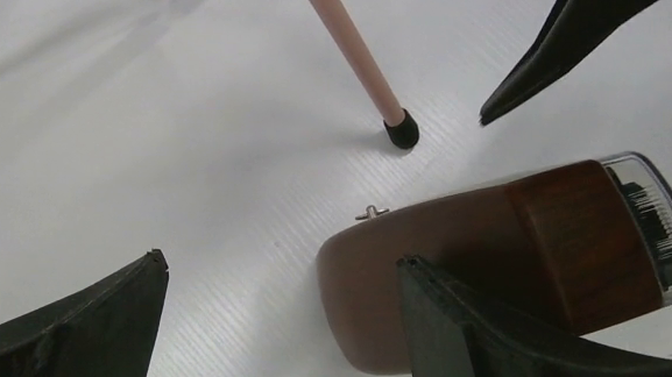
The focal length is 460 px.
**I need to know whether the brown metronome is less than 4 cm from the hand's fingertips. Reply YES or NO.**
NO

